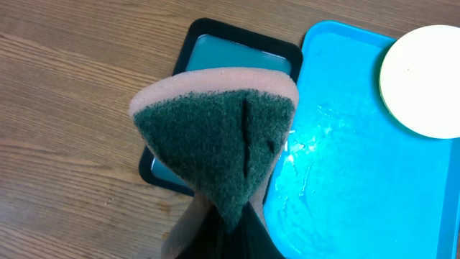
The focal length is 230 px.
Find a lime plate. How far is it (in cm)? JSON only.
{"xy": [424, 79], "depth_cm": 39.8}
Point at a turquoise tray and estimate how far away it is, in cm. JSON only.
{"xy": [359, 173], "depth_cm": 37.5}
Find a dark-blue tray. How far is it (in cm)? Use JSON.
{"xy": [215, 47], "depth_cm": 40.0}
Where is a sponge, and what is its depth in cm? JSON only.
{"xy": [215, 137], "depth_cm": 7.6}
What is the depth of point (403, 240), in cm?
36.0
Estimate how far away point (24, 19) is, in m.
0.403
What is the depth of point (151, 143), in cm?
8.0
